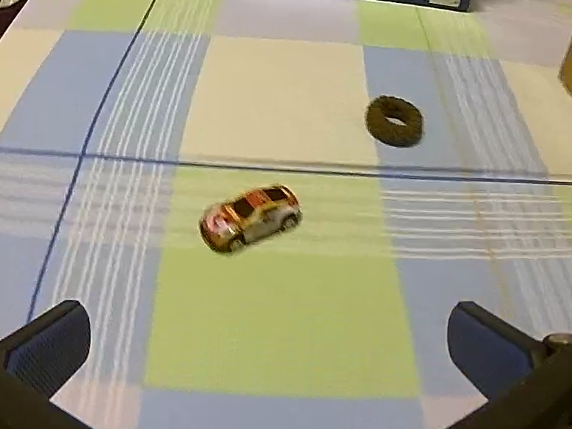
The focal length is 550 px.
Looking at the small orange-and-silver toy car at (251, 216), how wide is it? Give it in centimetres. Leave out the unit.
3.1

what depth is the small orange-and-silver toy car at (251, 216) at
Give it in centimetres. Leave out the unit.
33.4

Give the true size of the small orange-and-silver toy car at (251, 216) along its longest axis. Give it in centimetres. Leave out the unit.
6.4

